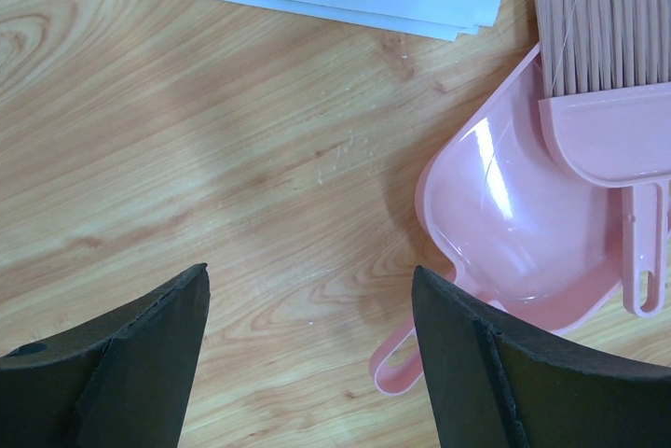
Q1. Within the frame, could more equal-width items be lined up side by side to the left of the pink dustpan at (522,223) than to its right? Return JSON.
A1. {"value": "yes"}

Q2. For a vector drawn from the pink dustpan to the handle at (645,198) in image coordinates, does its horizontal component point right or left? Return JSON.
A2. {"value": "right"}

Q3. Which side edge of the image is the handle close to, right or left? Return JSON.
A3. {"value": "right"}

